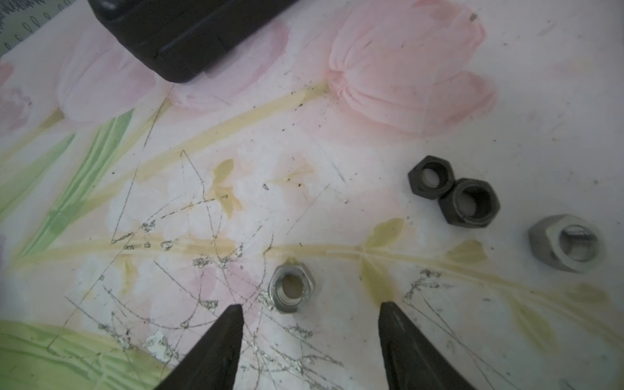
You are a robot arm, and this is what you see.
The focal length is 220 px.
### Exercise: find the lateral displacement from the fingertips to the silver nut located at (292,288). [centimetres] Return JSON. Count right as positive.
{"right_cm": -1.0}

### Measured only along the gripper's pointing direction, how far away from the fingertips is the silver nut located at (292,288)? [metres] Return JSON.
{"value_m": 0.028}

